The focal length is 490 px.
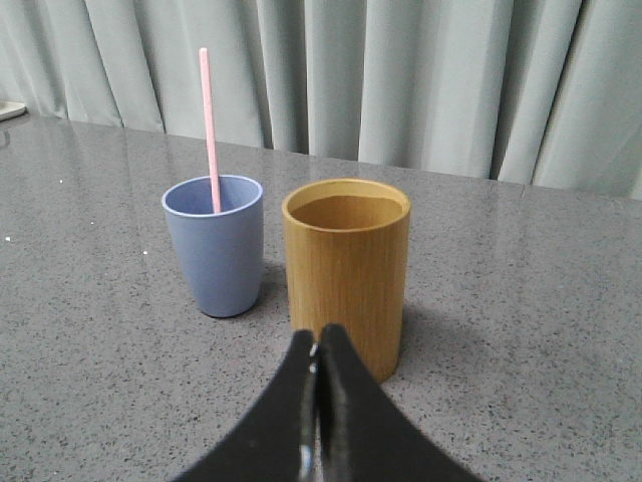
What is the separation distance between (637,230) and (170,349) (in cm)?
49.2

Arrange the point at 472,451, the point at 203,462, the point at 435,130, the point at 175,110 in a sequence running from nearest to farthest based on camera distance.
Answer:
1. the point at 203,462
2. the point at 472,451
3. the point at 435,130
4. the point at 175,110

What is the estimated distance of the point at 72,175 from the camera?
71.1cm

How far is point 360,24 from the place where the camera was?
27.23 inches

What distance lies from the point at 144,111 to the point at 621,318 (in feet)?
2.512

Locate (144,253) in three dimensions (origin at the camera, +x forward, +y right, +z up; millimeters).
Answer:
(518, -180, -25)

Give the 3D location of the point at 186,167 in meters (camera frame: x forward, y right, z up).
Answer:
(0.732, -0.195, 0.092)

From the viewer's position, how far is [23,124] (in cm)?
94.7

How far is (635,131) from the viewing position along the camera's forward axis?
590mm

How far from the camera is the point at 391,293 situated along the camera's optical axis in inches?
12.31

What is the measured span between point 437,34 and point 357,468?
65.1 cm

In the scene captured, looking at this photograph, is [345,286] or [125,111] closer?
[345,286]

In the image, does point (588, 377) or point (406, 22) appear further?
point (406, 22)

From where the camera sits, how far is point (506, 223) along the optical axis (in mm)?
556

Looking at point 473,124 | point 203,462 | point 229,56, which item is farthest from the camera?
point 229,56

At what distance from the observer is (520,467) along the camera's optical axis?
0.955ft

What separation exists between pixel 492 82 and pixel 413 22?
12.9cm

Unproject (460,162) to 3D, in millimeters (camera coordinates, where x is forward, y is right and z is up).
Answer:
(673, 195, 91)

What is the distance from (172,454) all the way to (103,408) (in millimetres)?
67

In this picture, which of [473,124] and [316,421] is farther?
[473,124]

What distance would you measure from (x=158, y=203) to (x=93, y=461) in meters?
0.372

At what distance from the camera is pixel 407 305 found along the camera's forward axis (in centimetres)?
42.7

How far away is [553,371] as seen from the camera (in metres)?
0.358
